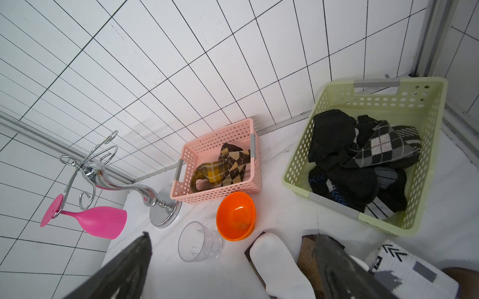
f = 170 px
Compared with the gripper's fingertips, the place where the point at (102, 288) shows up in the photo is lower.
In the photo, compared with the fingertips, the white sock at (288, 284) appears lower.
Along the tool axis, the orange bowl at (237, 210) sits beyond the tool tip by 27.9 cm.
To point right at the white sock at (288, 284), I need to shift 9.7 cm to the right and 24.2 cm down.
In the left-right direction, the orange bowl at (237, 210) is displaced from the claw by 0.9 cm to the right.
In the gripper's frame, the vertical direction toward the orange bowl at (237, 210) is down.
